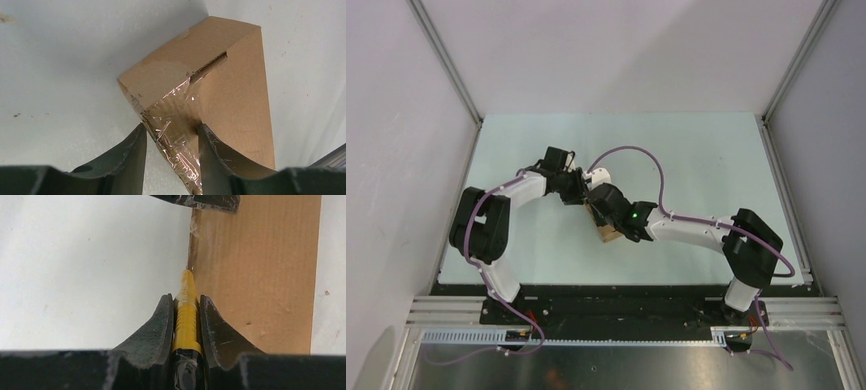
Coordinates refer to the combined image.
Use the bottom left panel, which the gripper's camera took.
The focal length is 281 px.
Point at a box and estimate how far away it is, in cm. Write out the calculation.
Location: (266, 242)
Opposite edges: (190, 244), (316, 253)
Size in the image = sqrt((316 - 190)^2 + (253 - 244)^2) = 126 px
True size ≈ 9.5 cm
Depth = focal length * true size / size in the image = 281 * 9.5 / 126 = 21.2 cm
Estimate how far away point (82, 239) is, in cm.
27.6
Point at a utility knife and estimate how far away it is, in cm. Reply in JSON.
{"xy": [186, 286], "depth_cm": 15.3}
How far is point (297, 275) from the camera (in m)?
0.206
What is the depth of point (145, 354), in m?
0.076
